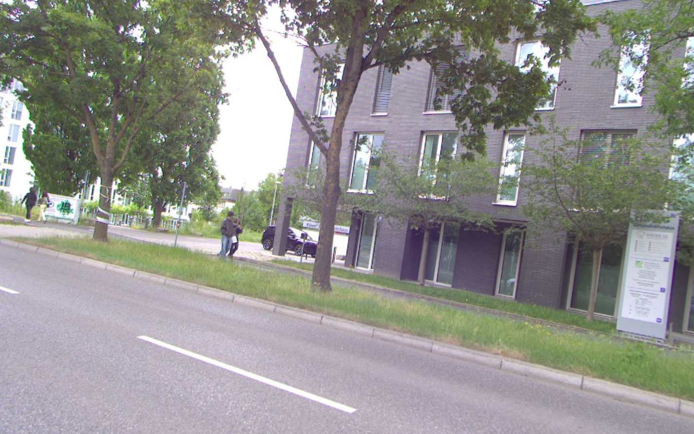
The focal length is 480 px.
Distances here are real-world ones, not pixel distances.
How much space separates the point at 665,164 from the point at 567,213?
4.25 meters

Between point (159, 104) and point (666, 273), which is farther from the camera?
point (159, 104)

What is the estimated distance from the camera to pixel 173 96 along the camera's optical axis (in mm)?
15984

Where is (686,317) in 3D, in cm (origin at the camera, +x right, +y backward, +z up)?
(1113, -1572, -317)

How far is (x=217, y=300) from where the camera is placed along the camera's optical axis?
9.04 m

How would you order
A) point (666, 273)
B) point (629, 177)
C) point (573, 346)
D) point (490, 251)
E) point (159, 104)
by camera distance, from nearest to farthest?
point (573, 346)
point (666, 273)
point (629, 177)
point (159, 104)
point (490, 251)

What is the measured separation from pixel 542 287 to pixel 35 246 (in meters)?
15.8

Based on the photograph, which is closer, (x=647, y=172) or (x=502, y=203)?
(x=647, y=172)

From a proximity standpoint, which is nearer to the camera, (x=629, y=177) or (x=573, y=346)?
(x=573, y=346)

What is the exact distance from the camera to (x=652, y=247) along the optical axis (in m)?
11.6

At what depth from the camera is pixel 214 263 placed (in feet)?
48.9

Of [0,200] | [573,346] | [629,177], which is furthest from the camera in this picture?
[0,200]

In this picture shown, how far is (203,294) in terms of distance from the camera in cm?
947

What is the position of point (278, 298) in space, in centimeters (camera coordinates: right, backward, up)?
(-130, -902, -147)

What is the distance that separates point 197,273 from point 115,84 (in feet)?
26.9

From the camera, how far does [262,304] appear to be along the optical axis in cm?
871

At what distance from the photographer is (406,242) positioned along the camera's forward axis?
20325 millimetres

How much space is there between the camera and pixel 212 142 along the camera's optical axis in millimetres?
36057

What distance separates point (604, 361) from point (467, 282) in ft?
44.0

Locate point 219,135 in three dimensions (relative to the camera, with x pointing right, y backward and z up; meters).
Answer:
(-9.38, -35.65, 5.74)

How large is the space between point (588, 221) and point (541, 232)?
1.64 metres

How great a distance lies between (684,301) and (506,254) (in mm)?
6004

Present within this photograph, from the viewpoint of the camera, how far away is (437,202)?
16.2m
